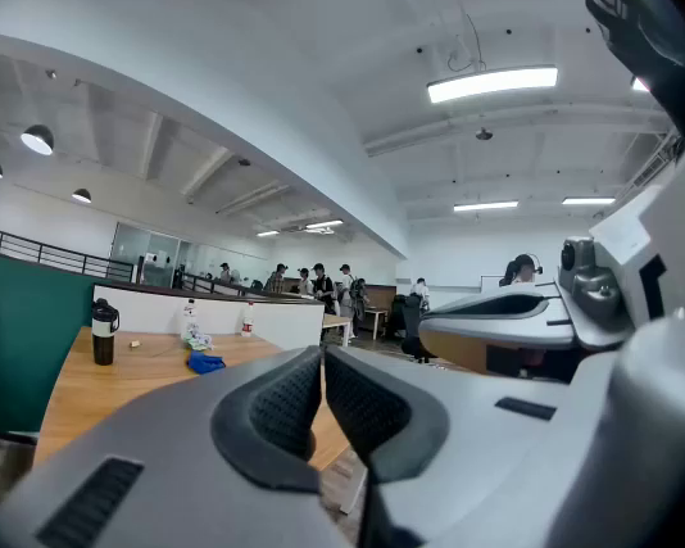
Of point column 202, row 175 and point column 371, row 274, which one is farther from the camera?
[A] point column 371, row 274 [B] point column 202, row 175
A
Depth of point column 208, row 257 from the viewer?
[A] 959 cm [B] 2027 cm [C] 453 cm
C
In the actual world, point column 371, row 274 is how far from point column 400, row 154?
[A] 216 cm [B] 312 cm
B
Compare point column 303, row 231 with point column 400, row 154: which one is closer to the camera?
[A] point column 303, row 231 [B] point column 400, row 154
B
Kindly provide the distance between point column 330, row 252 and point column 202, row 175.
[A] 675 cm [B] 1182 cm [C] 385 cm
C
